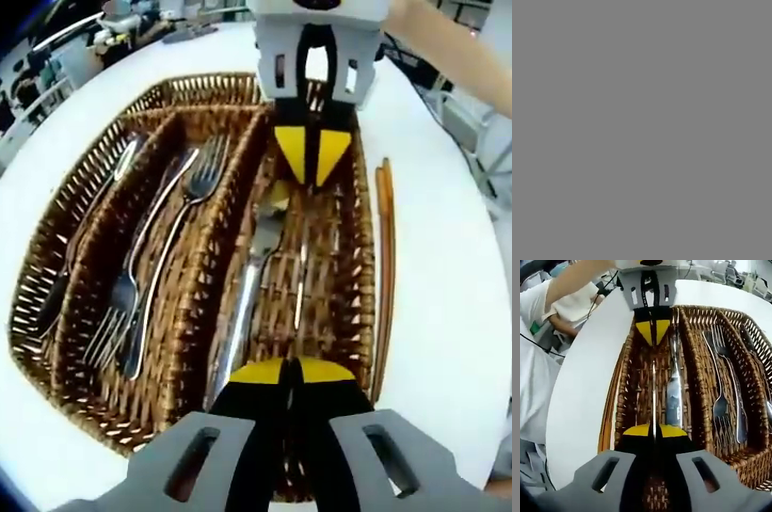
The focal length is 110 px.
Find the real distance, not the image one, between the spot at pixel (608, 457) and the spot at pixel (605, 391). (in m) Tell me briefly. Straight line: 0.205 metres.
Tell me how far into the scene the spot at pixel (588, 440) sits, measured from the camera. (in m) Tell me briefly. Around 0.180 metres.
Less than 0.1 metres from the camera: is that where the spot at pixel (571, 418) is? Answer yes or no. no
What's the spatial distance between the spot at pixel (573, 412) and the spot at pixel (588, 440) in m? Tell me briefly. 0.075 metres or so.
How much farther into the scene does the spot at pixel (590, 364) lie than the spot at pixel (588, 394) in m? Tell me briefly. Roughly 0.057 metres farther from the camera.
